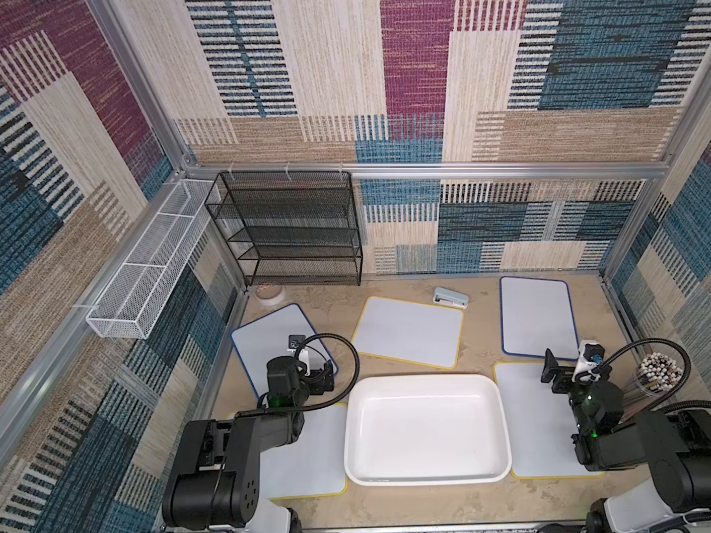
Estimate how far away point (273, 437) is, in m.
0.62
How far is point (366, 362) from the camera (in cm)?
104.1
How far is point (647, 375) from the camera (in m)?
0.80
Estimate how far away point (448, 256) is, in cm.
122.1
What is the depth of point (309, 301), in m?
1.18
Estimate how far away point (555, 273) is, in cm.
127.5
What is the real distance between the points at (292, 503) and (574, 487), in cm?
61.1
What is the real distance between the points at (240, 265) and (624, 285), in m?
1.21
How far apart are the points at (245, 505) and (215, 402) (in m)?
0.59
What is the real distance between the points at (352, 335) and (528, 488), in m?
0.59
